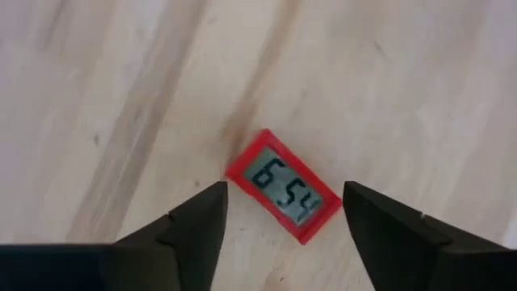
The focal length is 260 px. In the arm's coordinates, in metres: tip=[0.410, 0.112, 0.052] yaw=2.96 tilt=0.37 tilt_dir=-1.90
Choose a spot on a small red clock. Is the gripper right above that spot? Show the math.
Small red clock: at (268, 172)
Where the gripper would land: (278, 184)
Error right in the picture: about -0.005 m
Error up in the picture: about 0.006 m
Picture right, in the arm's axes = (cos(yaw), sin(yaw)) = (cos(2.96), sin(2.96)) = (-0.984, 0.181)
Picture up, in the arm's axes = (-sin(yaw), cos(yaw)) = (-0.181, -0.984)
Move = error right * picture right + error up * picture up = -0.005 * (-0.984, 0.181) + 0.006 * (-0.181, -0.984) = (0.004, -0.007) m
New position = tip + move = (0.410, 0.112) + (0.004, -0.007) = (0.414, 0.105) m
Distance to move = sqrt(0.004^2 + (-0.007)^2) = 0.008 m
Lined up (within 0.02 m)? 0.008 < 0.02, so yes
